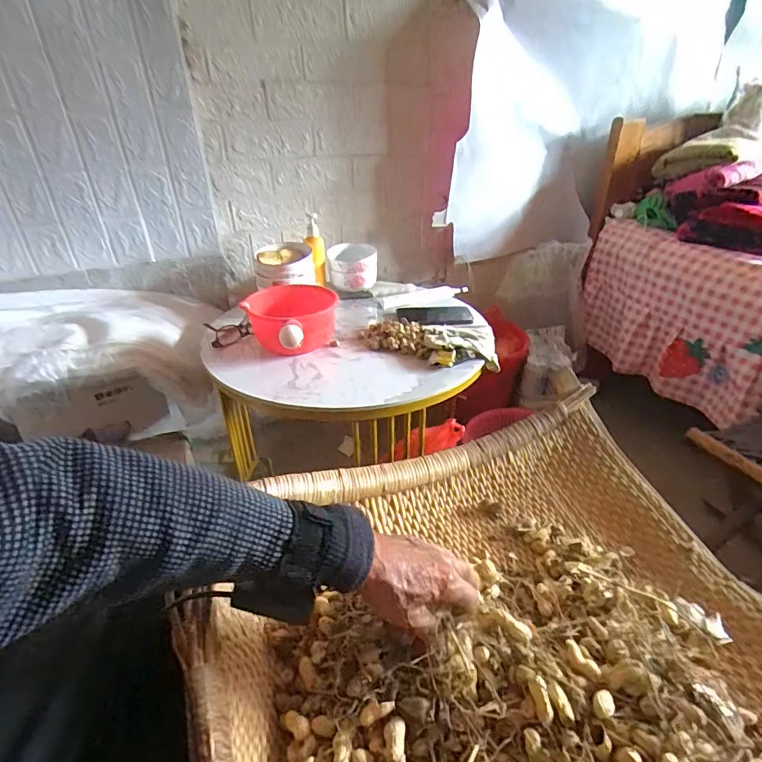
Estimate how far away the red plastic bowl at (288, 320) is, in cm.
89.9
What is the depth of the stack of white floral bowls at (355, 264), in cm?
114.6
